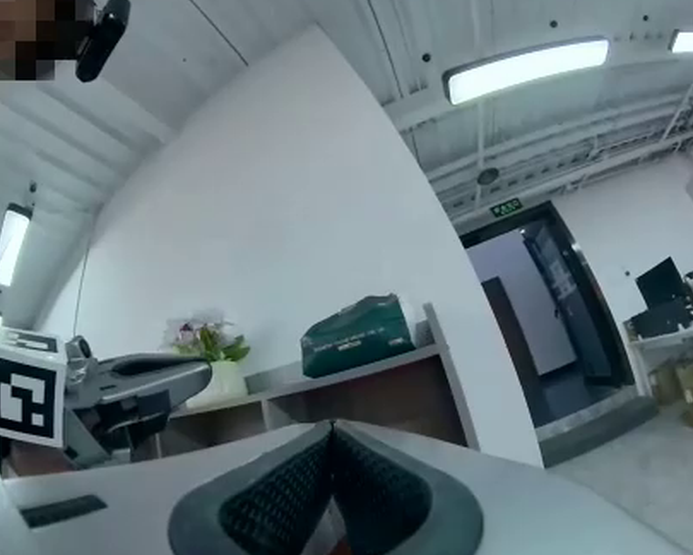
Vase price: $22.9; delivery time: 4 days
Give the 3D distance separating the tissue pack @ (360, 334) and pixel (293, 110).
about 0.805 metres
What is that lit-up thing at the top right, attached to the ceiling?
A ceiling light
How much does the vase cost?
The vase costs $22.9.
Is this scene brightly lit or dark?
It's fairly bright, with white light fixtures glowing on the ceiling.
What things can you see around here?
Flowers, a green pack, shelf, doorway, ceiling lights, gripper
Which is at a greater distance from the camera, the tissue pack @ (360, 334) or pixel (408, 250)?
pixel (408, 250)
